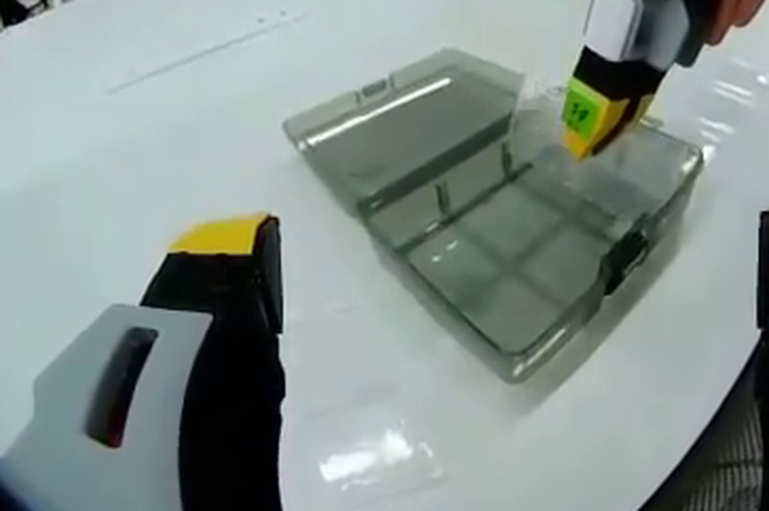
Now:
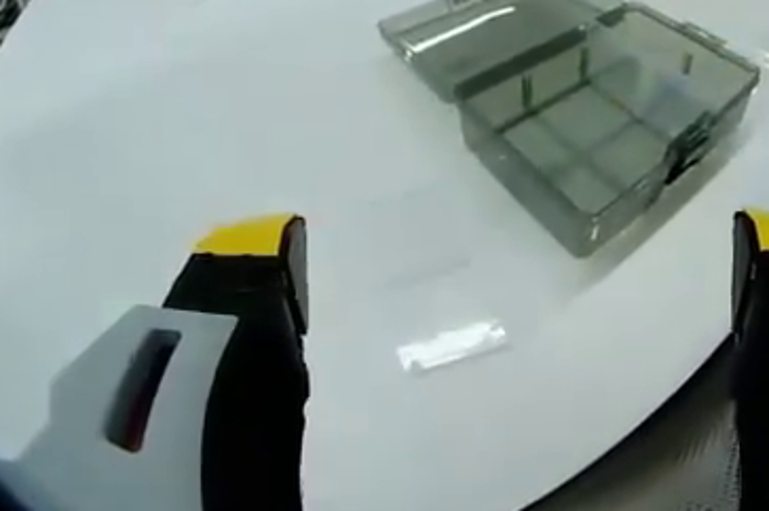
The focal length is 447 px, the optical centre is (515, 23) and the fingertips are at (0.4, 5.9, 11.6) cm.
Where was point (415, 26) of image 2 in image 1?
[322, 125]
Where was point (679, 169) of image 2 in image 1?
[617, 279]
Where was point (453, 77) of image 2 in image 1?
[362, 186]
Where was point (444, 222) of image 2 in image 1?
[360, 348]
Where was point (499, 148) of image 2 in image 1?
[408, 271]
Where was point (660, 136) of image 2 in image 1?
[596, 235]
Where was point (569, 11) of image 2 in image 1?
[488, 99]
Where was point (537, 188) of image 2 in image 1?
[452, 316]
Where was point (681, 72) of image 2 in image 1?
[616, 161]
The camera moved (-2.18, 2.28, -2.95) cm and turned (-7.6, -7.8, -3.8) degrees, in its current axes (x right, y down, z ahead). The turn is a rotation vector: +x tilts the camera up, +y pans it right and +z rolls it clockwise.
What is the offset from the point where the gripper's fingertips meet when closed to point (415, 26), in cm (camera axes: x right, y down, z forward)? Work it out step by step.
Match in image 1: (322, 125)
Lens distortion: too large to triangulate
Depth ≈ 34.1 cm
Right of the camera ≈ -7.8 cm
Down from the camera ≈ 0.2 cm
Offset = (right, down, depth) - fingertips = (-7.8, 0.2, 34.1) - (0.4, 5.9, 11.6) = (-8.2, -5.7, 22.5) cm
Is that point where the fingertips would close? no
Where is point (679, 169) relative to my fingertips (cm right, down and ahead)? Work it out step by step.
Match in image 1: (617, 279)
Lens distortion: too large to triangulate
Depth ≈ 22.2 cm
Right of the camera ≈ 8.9 cm
Down from the camera ≈ 8.0 cm
Offset = (right, down, depth) - fingertips = (8.9, 8.0, 22.2) - (0.4, 5.9, 11.6) = (8.5, 2.1, 10.6) cm
Is that point where the fingertips would close? no
